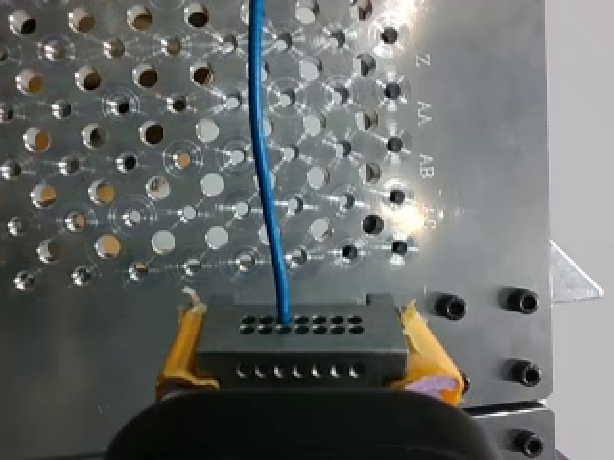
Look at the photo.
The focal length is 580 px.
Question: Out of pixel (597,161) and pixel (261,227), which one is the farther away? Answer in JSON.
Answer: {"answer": "pixel (597,161)"}

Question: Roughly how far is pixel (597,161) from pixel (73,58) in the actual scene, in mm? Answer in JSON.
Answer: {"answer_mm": 216}

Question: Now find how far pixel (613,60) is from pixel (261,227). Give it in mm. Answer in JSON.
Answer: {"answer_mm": 167}

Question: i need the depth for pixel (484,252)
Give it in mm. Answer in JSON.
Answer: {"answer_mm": 232}

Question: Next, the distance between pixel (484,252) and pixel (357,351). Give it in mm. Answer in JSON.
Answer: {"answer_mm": 145}

